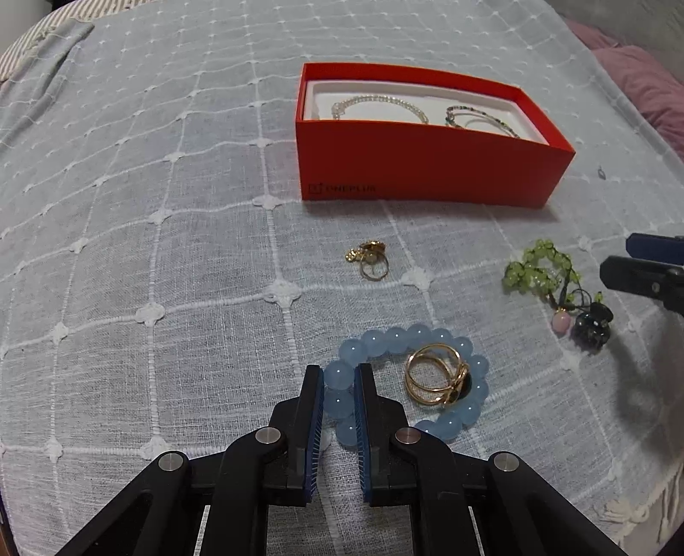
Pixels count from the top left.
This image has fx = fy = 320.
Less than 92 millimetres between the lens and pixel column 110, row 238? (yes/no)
no
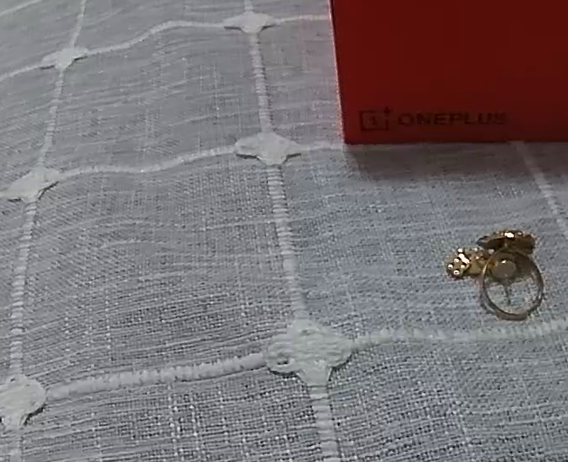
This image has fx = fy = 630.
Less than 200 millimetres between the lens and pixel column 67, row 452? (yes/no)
yes
